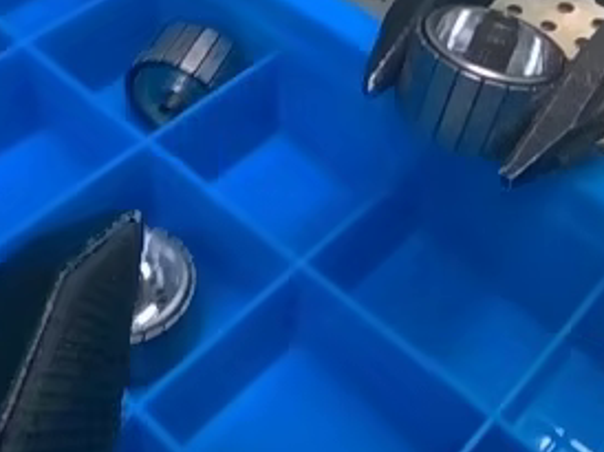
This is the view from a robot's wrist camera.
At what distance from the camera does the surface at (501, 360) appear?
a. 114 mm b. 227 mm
b

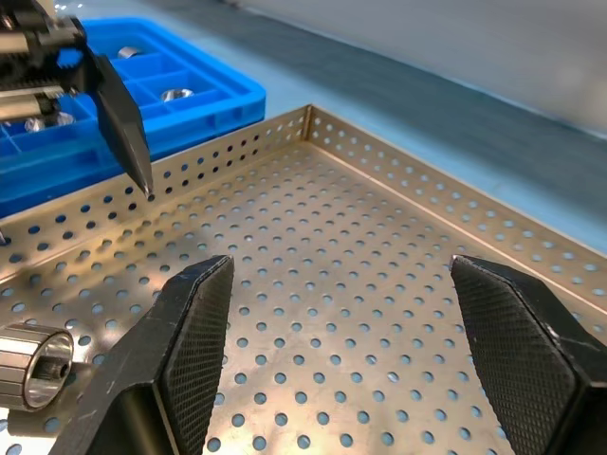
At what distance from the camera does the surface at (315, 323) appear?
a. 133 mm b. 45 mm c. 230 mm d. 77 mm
c

